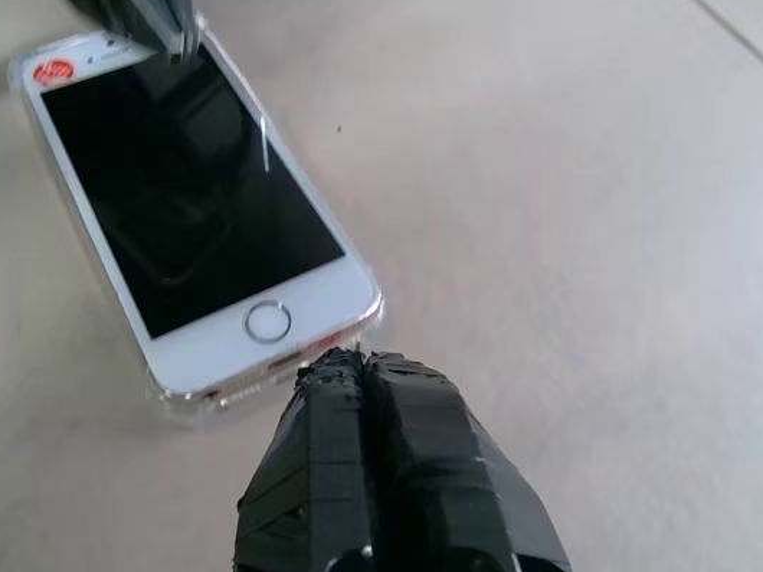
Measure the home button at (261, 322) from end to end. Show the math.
Real span ≈ 1.1 cm
Opposite edges: (245, 322), (291, 322)
Apparent span = 291 - 245 = 46 px
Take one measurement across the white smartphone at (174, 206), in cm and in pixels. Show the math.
Real span ≈ 6.0 cm
Opposite edges: (93, 247), (288, 151)
Apparent span = sqrt((288 - 93)^2 + (247 - 151)^2) = 217 px
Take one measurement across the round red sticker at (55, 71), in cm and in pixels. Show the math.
Real span ≈ 1.2 cm
Opposite edges: (35, 71), (74, 71)
Apparent span = 74 - 35 = 39 px
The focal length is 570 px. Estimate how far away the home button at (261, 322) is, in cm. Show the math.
Distance = focal length * real span / apparent span = 570 * 1.1 / 46 = 13.6 cm
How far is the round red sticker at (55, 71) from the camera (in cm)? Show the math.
Distance = focal length * real span / apparent span = 570 * 1.2 / 39 = 17.5 cm
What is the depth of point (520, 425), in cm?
13.3
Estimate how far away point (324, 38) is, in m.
0.184
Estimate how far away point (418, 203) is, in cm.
15.9
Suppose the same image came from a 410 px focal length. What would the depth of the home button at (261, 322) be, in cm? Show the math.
Distance = focal length * real span / apparent span = 410 * 1.1 / 46 = 9.8 cm
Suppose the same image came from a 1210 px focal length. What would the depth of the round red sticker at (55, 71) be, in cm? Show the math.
Distance = focal length * real span / apparent span = 1210 * 1.2 / 39 = 37.2 cm
